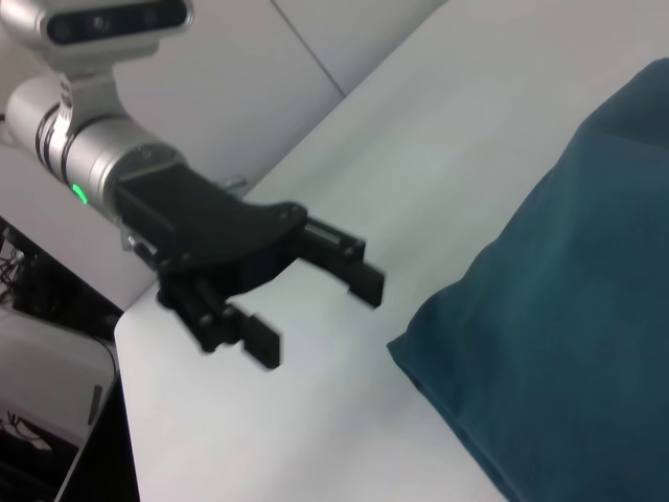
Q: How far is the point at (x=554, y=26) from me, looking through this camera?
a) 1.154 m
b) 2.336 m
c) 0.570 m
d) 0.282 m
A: c
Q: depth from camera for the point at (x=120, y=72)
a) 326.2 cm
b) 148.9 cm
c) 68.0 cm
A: c
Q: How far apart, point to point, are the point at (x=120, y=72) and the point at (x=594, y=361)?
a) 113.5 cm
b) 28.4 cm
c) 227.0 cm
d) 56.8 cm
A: d
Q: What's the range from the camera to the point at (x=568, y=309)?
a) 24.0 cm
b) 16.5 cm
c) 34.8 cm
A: c
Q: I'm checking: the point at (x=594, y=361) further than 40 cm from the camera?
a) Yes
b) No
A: b
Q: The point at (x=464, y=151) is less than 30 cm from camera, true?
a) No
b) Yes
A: a
